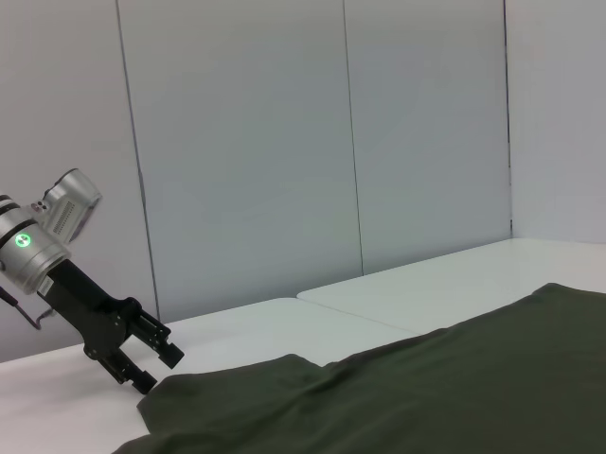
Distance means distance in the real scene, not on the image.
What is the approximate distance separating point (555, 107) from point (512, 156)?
0.140m

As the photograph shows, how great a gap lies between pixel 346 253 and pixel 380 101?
0.295 meters

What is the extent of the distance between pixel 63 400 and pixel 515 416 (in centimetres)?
44.3

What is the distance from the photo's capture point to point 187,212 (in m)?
0.914

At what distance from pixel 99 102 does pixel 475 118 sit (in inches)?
29.33

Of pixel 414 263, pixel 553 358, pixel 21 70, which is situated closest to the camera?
pixel 553 358

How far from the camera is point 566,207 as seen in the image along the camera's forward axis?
1167mm

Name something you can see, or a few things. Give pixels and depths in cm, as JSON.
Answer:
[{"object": "bench", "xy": [417, 285], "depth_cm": 94.8}, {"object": "shirt", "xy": [445, 388], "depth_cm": 53.4}]

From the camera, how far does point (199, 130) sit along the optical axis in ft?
3.005

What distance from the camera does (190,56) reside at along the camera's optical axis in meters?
0.898

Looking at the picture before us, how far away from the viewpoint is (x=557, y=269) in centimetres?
96.5

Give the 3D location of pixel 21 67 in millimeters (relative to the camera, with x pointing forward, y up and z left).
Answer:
(786, 219, 390)

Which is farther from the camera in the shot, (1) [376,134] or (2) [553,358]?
(1) [376,134]

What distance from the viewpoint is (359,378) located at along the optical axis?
568 mm

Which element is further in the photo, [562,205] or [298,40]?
[562,205]

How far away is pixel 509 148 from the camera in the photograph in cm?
124.9

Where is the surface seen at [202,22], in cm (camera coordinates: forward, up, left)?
(90.2, 32.3, 16.6)

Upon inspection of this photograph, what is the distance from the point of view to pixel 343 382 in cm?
56.4
